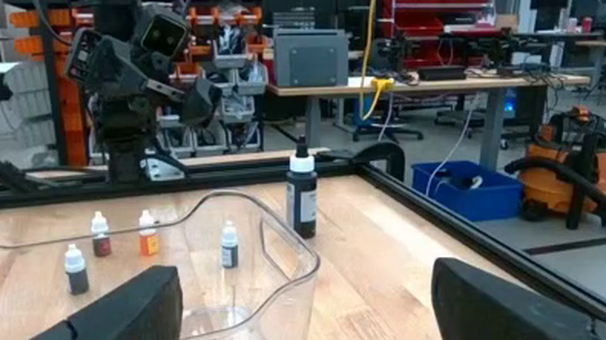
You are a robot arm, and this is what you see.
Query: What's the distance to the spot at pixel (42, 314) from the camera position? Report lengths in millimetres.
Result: 418mm
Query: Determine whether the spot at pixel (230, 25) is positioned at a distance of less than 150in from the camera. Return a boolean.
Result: true
